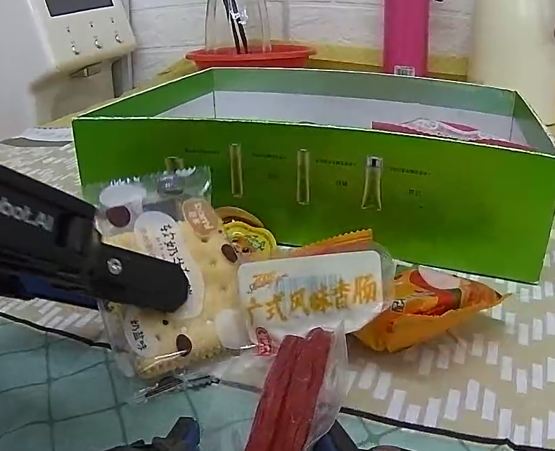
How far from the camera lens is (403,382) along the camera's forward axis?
0.622 feet

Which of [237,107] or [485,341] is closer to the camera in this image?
[485,341]

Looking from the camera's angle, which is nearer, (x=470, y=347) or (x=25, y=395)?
(x=25, y=395)

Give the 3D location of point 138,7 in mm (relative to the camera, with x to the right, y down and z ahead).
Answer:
(-245, -403, 876)

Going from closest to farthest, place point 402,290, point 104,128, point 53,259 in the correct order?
point 53,259 < point 402,290 < point 104,128

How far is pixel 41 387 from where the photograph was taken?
188 mm

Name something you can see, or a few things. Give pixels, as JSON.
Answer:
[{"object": "white water dispenser", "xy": [24, 25]}]

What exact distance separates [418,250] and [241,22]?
1.782 feet

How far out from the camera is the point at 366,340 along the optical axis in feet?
0.644

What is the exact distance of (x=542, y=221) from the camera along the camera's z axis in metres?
0.237

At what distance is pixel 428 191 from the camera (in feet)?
0.823

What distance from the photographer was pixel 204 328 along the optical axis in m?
0.180

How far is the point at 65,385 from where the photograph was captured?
0.190m

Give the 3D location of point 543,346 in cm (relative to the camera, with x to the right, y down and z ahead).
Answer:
(11.8, 5.0, 20.6)

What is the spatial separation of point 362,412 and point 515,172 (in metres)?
0.136

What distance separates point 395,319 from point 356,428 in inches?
1.59

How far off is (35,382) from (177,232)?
8.6cm

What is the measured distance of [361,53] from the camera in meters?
0.772
